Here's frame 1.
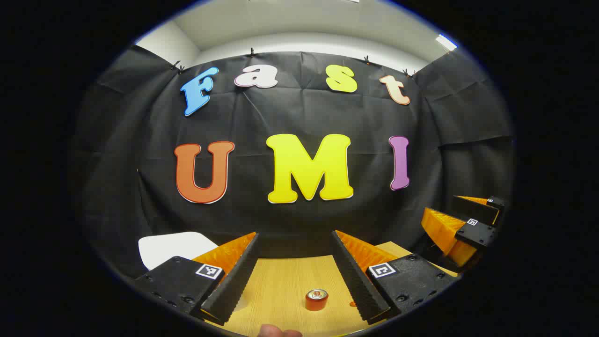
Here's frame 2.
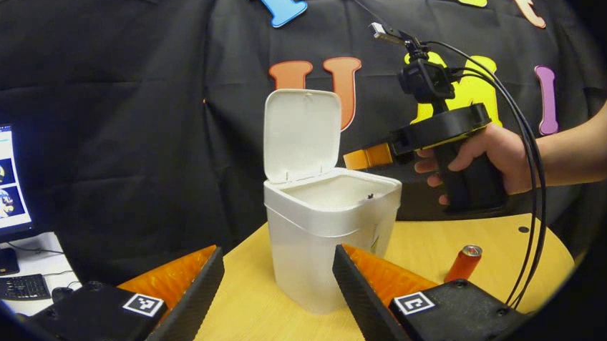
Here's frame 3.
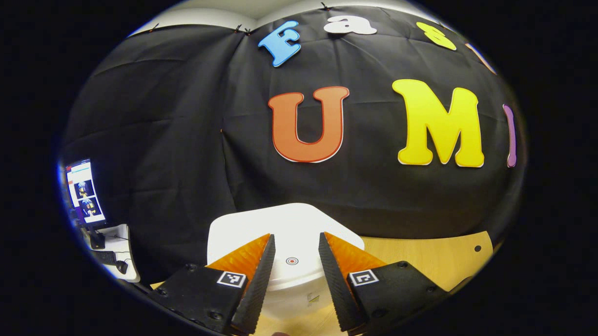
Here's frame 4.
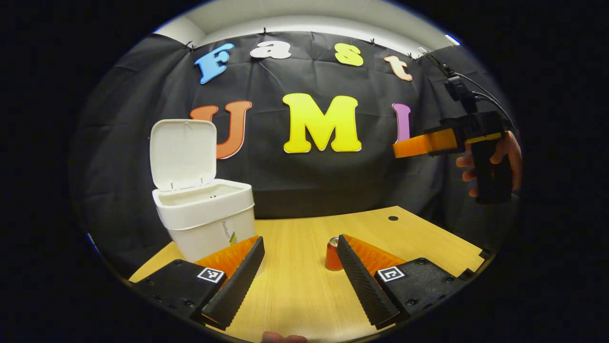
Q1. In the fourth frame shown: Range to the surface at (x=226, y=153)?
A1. 62.6 cm

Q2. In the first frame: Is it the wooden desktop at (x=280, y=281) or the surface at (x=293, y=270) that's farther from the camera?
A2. the surface at (x=293, y=270)

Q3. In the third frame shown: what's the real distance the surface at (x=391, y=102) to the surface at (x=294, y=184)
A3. 49.4 cm

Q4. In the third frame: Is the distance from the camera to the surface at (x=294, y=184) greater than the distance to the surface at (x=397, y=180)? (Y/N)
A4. Y

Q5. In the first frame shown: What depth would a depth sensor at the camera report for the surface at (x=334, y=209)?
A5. 60.4 cm

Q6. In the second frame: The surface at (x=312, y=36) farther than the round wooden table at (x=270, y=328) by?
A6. 36.1 cm

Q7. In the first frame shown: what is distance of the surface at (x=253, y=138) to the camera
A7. 61.5 cm

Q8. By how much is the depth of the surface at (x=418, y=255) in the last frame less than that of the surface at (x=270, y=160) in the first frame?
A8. 28.9 cm

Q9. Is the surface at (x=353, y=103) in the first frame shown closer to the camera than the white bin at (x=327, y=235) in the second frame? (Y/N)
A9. N

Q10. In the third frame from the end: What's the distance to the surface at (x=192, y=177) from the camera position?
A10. 78.4 cm

